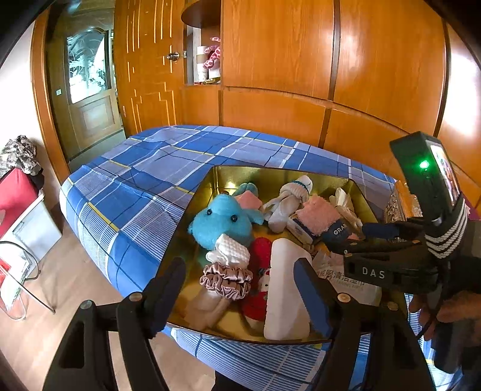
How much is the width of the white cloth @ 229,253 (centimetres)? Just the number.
4.1
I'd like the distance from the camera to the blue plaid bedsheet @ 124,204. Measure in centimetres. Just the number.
32.0
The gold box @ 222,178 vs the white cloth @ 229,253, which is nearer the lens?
white cloth
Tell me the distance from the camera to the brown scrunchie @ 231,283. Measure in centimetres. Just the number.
16.8
